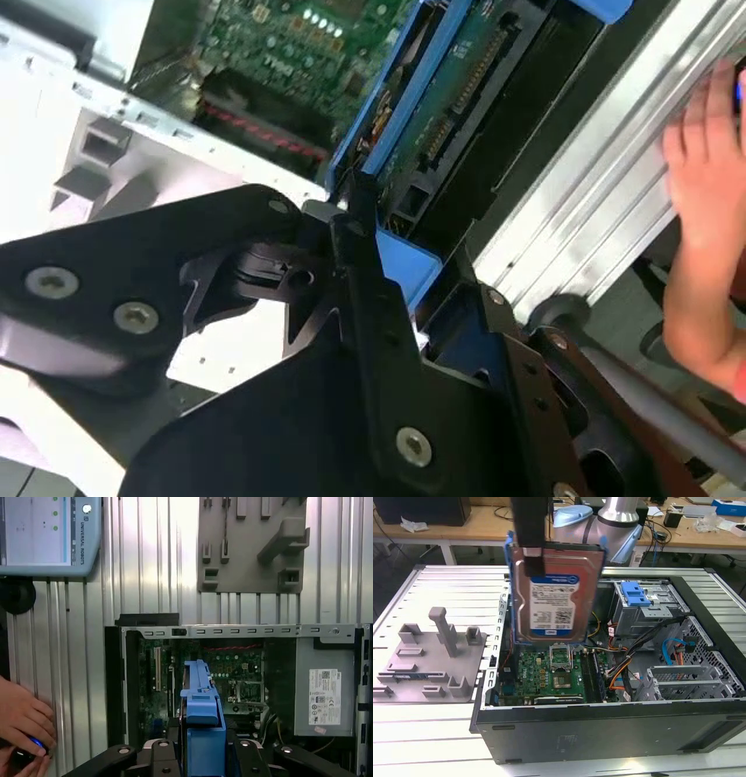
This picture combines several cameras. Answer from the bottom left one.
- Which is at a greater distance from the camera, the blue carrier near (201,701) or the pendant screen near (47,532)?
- The pendant screen
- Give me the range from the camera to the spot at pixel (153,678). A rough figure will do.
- 46 cm
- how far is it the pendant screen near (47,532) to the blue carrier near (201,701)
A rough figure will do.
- 49 cm
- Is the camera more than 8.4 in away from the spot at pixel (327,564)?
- Yes
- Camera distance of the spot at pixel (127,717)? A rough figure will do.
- 32 cm
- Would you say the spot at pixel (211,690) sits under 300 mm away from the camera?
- Yes
